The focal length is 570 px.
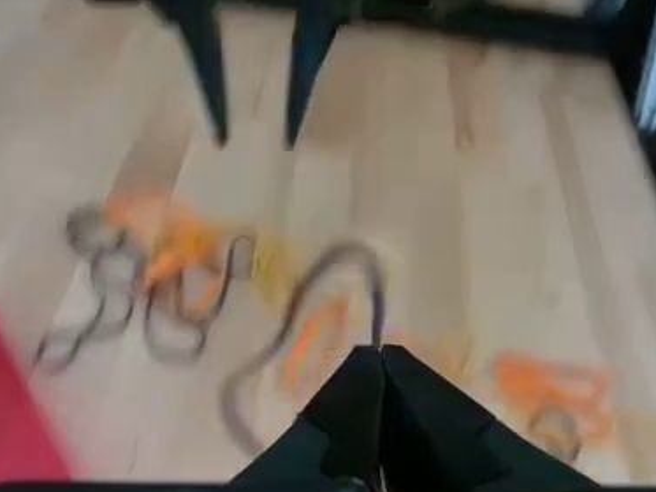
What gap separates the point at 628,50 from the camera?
2.125 ft

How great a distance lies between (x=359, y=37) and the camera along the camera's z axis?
63.3cm

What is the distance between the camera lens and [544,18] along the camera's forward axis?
2.225 feet

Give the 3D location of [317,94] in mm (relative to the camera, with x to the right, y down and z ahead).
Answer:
(-10, -147, 560)

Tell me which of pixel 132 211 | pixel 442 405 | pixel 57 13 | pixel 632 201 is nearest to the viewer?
pixel 442 405

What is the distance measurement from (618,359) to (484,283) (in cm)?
10.7

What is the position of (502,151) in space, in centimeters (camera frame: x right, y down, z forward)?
(16.2, -8.7, 53.6)

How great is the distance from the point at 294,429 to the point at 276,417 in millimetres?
288

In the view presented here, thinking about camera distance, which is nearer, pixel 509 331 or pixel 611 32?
pixel 509 331

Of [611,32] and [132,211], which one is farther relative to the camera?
[611,32]

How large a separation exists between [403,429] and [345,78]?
21.27 inches

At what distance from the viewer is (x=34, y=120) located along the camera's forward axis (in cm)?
48.9

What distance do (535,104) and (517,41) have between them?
113mm

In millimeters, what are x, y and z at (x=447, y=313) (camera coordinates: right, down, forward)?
(86, 49, 409)

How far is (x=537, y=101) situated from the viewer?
0.597 m

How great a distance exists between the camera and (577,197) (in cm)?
50.8

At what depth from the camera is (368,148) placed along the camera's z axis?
51.8 cm

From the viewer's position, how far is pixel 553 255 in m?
0.458

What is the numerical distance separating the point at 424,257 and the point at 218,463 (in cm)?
21.6

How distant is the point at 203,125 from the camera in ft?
1.677

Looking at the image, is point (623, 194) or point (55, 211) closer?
point (55, 211)

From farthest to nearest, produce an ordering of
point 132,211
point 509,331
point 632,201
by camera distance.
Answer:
point 632,201, point 132,211, point 509,331

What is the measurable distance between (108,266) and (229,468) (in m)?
0.171
